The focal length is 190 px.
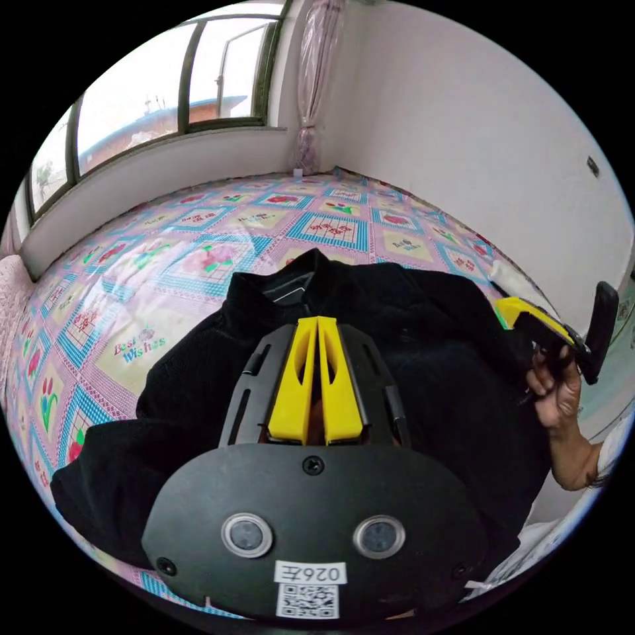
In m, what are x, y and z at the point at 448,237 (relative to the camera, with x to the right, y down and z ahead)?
(0.632, -0.425, 0.736)

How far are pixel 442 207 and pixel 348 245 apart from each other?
0.964 meters

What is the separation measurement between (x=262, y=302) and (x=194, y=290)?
0.664ft

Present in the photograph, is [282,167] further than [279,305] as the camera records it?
Yes

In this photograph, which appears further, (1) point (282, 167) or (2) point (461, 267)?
(1) point (282, 167)

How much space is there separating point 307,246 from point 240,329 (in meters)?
0.342

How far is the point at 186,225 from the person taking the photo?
538 mm

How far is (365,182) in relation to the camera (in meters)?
1.174

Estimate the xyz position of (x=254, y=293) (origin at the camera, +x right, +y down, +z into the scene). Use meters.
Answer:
(-0.110, -0.049, 0.294)

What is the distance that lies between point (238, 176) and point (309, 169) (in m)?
0.557

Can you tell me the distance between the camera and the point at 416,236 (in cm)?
66.6

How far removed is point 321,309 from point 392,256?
1.152 feet

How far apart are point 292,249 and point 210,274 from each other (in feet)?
0.749

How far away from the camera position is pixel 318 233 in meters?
0.570

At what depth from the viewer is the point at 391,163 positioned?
1.005m

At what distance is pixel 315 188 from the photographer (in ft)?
3.041

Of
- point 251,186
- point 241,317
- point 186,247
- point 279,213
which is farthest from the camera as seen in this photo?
point 251,186

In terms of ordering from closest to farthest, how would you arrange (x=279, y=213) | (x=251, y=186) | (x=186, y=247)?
(x=186, y=247) → (x=279, y=213) → (x=251, y=186)

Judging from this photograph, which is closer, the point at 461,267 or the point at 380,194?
the point at 461,267

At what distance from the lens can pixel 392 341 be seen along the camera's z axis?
30.5 cm

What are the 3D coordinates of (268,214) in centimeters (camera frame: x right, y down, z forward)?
(-20.7, -41.9, 63.4)

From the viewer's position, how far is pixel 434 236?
0.702 metres

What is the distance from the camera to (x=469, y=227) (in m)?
0.852
